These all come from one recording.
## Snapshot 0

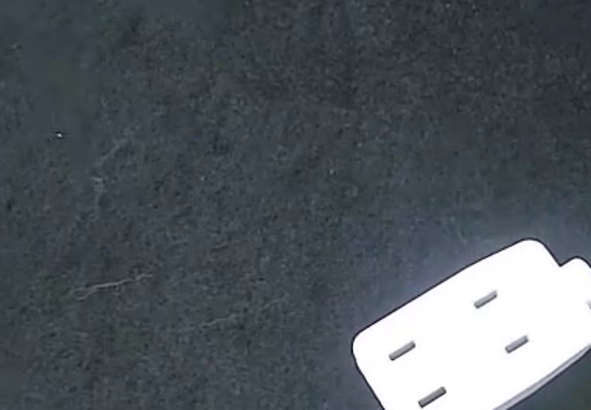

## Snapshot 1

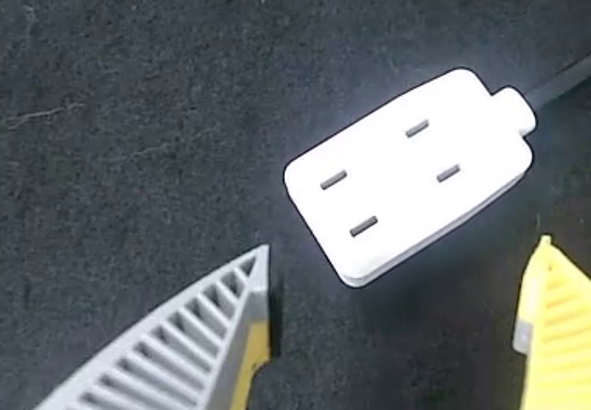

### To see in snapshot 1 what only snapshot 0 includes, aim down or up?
up

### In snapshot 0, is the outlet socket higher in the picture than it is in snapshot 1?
no

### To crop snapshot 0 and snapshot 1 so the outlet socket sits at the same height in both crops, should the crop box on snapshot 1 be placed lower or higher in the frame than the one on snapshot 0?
higher

